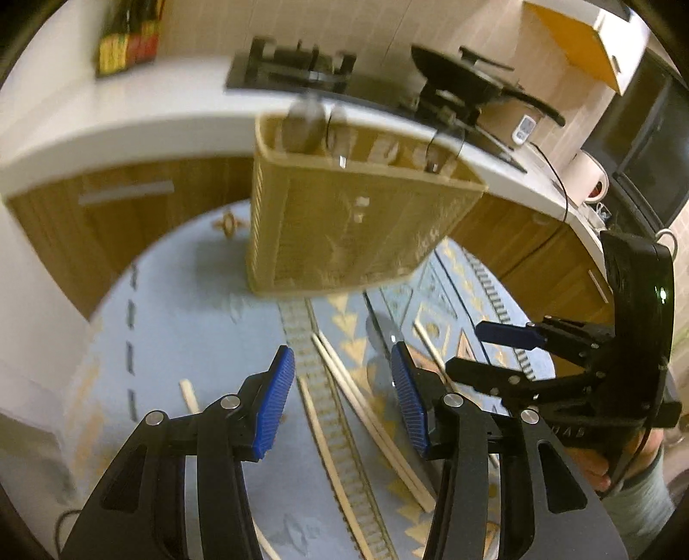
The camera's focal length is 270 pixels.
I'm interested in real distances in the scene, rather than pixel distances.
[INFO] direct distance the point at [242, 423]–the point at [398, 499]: 18.1 cm
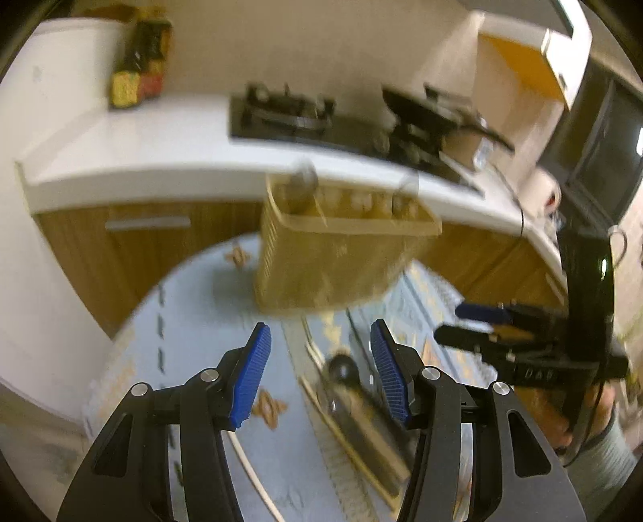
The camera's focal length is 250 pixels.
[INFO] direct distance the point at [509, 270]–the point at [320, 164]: 96.0 cm
